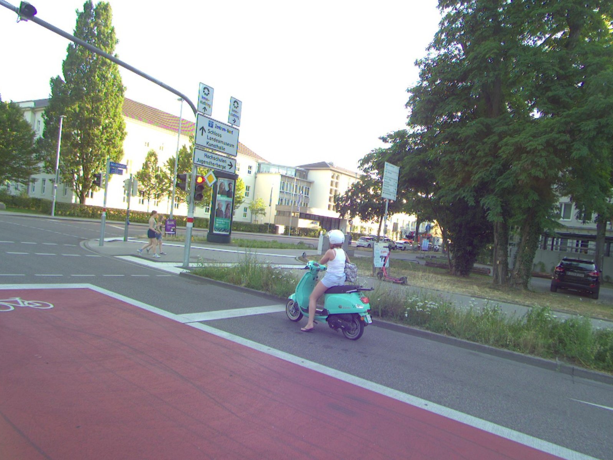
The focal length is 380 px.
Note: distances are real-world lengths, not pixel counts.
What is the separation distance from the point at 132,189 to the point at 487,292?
57.5 feet

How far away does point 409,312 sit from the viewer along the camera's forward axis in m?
7.75

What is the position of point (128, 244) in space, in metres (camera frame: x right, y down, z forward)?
(-8.65, 0.69, 19.00)

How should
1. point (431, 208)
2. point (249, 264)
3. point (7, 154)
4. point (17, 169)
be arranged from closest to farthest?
1. point (249, 264)
2. point (431, 208)
3. point (7, 154)
4. point (17, 169)

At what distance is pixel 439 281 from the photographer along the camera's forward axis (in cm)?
1451

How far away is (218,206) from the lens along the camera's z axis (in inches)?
961

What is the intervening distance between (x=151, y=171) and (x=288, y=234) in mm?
21489

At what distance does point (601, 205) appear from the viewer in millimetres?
13119

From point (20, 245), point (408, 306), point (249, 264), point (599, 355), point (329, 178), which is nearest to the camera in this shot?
point (599, 355)

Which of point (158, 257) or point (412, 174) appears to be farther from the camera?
point (412, 174)

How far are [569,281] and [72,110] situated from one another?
43386 mm

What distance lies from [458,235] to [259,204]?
4554 centimetres

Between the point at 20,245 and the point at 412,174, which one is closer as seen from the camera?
the point at 20,245

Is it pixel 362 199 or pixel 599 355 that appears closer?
pixel 599 355

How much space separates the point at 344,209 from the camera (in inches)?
1491

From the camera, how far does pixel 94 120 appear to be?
38337mm

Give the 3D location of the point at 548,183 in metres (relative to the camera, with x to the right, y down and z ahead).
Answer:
(9.37, -1.73, 14.20)

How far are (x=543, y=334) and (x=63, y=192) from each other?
190ft

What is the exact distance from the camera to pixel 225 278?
35.1 ft

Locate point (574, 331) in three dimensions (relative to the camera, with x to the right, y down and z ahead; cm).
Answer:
(462, 169, 623)

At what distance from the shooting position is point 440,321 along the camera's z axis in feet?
23.6

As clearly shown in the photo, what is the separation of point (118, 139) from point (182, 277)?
3501cm

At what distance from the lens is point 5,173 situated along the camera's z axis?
3792cm
